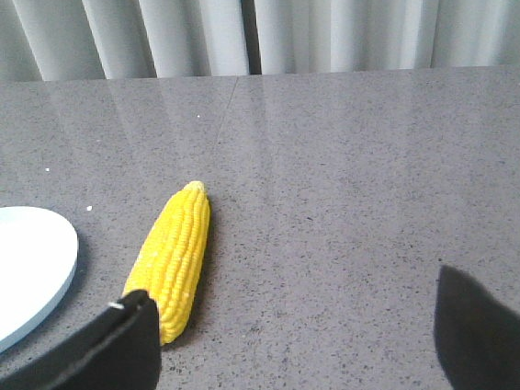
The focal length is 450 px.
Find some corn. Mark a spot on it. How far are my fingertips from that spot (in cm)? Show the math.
Where the fingertips would meet: at (302, 318), depth: about 11.7 cm
Corn: at (168, 264), depth: about 34.1 cm
Forward = object depth - fingertip depth = 34.1 - 11.7 = 22.4 cm
Right of the fingertips: about -9.5 cm
Down from the fingertips: about 2.1 cm
Distance = sqrt(forward^2 + right^2 + down^2) = sqrt(22.4^2 + (-9.5)^2 + 2.1^2) = 24.4 cm
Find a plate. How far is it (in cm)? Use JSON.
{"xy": [38, 237], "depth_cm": 43.3}
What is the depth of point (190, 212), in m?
0.397
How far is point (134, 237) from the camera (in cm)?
43.5
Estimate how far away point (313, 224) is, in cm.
43.6
